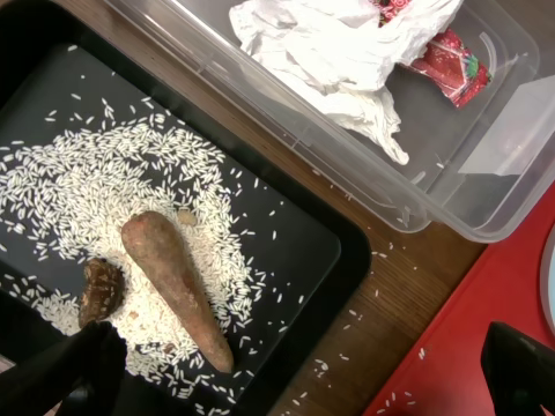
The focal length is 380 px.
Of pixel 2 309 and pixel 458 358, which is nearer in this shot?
pixel 2 309

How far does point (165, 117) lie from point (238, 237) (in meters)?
0.10

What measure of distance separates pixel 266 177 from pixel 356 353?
0.15 metres

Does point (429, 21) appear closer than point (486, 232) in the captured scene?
No

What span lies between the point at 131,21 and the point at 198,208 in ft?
0.45

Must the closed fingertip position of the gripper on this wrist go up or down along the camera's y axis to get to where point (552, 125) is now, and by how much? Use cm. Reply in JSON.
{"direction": "up", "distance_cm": 8.1}

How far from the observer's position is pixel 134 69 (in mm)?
257

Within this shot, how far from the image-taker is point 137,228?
0.24 meters

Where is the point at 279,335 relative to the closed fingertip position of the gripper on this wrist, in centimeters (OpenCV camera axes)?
(-0.4, 6.1, 18.4)

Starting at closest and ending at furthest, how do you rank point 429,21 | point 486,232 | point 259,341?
1. point 486,232
2. point 429,21
3. point 259,341

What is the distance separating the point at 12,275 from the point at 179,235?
114 millimetres

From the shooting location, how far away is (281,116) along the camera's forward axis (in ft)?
0.87

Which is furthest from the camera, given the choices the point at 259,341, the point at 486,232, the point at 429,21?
the point at 259,341

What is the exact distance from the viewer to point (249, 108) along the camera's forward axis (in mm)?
271

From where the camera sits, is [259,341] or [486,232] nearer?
[486,232]

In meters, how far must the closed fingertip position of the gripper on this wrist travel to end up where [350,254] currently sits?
0.18

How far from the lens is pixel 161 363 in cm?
27.3

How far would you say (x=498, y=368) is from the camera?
84mm

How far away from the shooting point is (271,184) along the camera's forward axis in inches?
10.83

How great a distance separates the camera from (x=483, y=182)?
22.1cm

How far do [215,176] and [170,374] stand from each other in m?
0.15

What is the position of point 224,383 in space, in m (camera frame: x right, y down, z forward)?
(-0.038, 0.129, 0.277)

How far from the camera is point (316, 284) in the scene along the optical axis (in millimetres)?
281

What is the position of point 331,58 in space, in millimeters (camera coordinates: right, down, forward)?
(36, -101, 250)

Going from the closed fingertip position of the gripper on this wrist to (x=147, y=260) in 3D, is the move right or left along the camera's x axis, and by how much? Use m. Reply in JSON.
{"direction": "left", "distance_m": 0.086}

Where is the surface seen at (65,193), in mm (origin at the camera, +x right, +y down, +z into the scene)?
(-144, -10, 265)

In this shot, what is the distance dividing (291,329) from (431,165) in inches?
6.43
